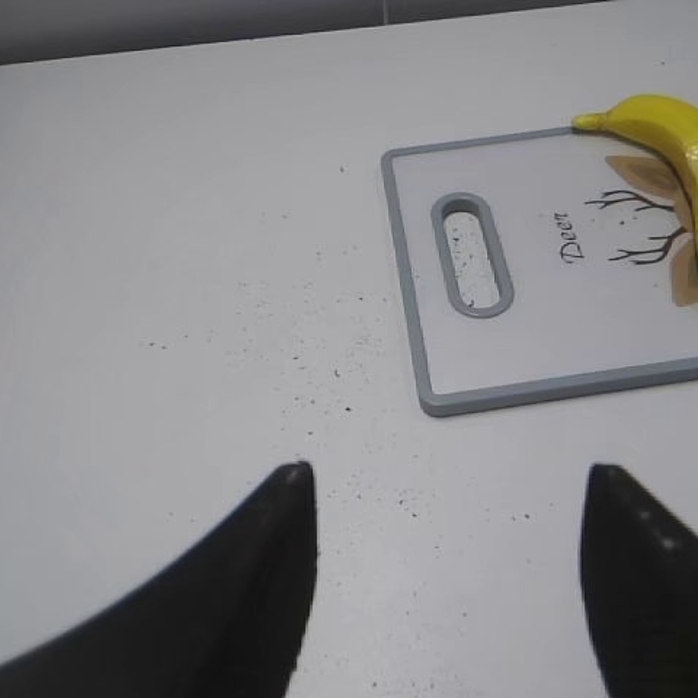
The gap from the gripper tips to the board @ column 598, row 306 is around 0.33 meters.
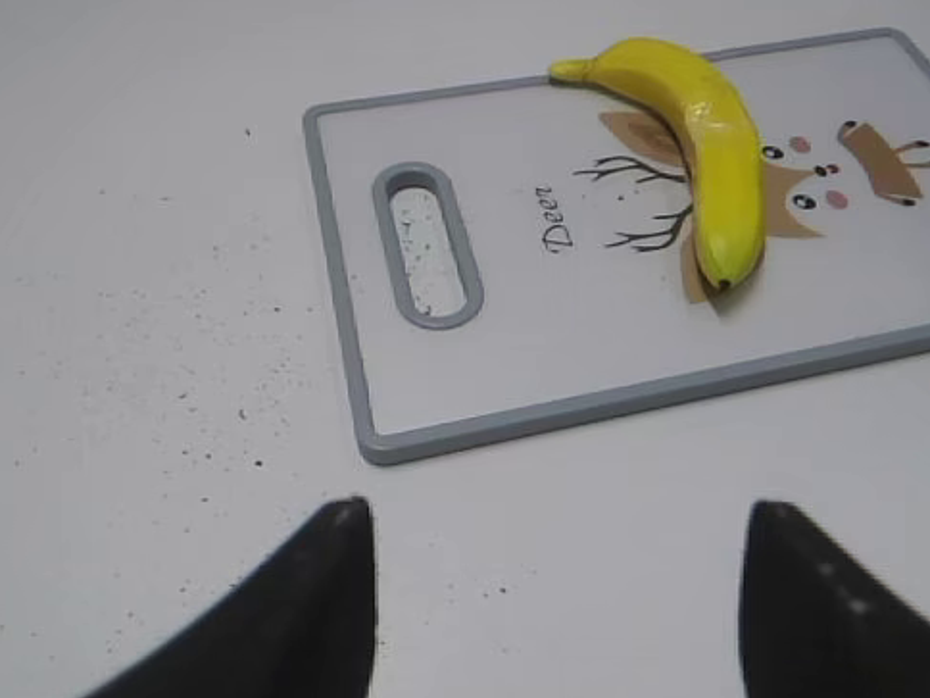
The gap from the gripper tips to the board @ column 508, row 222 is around 0.37 meters.
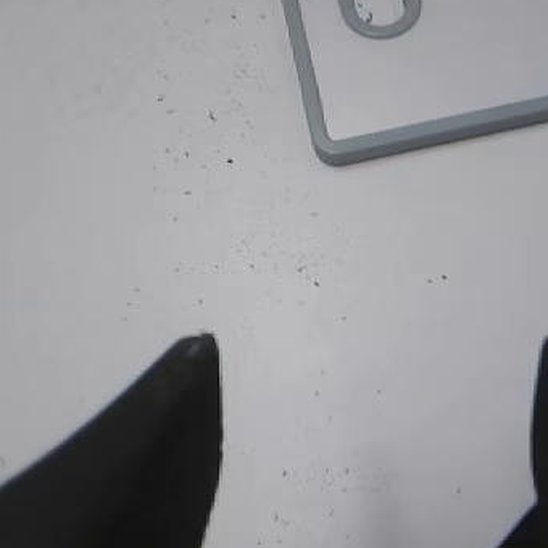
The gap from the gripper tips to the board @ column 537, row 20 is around 0.31 meters.
